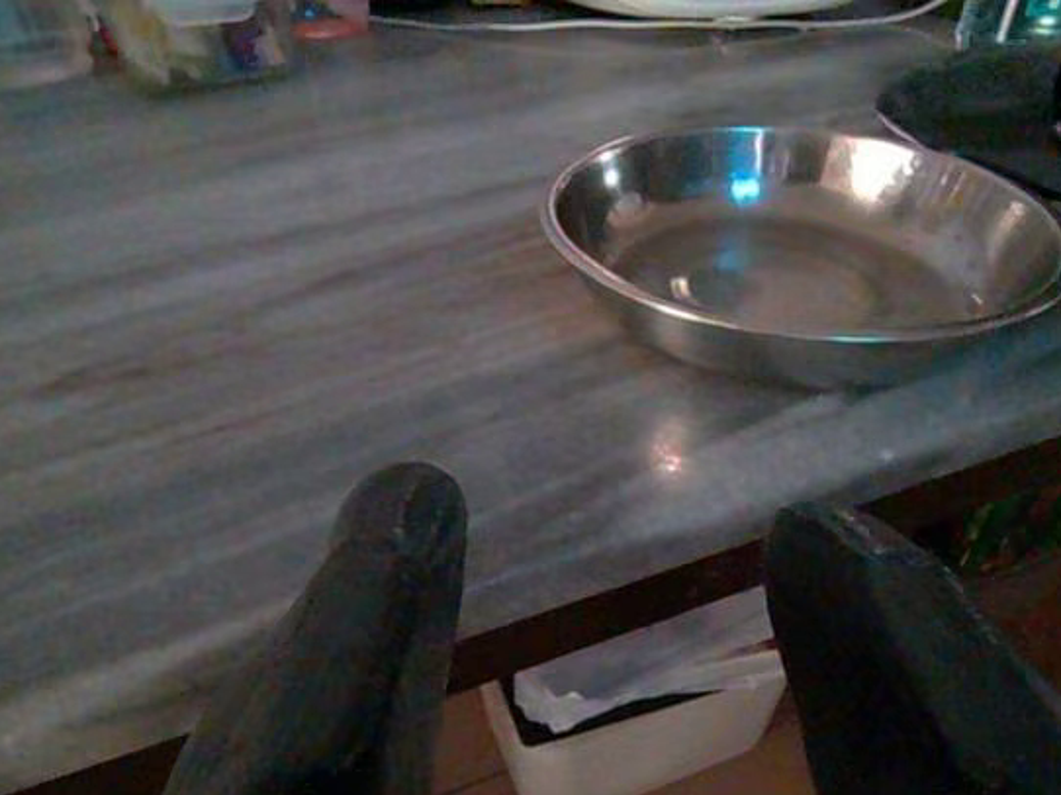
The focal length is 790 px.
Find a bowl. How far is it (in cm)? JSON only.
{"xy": [819, 259], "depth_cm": 25.6}
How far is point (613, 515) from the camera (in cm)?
17.6
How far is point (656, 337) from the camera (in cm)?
21.6
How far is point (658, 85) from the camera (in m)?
0.409
